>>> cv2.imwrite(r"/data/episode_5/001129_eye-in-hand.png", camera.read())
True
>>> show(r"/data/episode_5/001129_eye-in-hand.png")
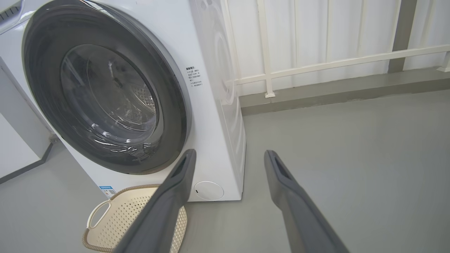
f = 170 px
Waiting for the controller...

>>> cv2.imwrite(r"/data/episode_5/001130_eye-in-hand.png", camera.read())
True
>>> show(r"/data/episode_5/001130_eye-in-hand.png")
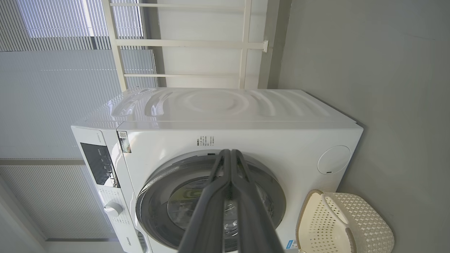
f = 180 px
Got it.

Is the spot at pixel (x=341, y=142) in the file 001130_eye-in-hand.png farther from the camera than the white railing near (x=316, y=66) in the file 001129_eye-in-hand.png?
No

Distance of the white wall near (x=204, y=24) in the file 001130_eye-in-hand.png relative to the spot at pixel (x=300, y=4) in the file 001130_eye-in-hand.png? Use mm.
541

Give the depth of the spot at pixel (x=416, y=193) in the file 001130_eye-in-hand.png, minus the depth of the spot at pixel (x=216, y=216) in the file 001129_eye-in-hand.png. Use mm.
-220

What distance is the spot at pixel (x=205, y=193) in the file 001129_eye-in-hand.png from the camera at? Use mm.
603

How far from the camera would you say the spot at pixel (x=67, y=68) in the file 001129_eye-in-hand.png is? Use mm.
447

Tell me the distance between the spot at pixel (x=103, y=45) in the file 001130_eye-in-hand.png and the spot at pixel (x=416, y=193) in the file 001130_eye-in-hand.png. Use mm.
1534

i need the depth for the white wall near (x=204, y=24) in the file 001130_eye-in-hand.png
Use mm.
1067

